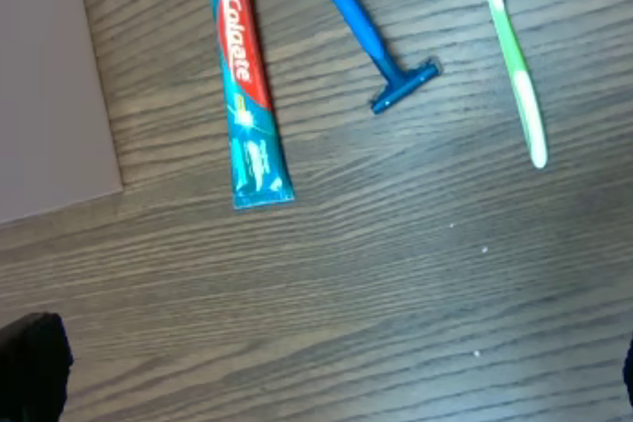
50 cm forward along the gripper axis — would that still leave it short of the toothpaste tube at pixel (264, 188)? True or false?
false
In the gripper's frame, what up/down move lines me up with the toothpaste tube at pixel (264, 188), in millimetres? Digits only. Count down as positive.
95
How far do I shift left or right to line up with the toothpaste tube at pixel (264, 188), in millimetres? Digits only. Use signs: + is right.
-43
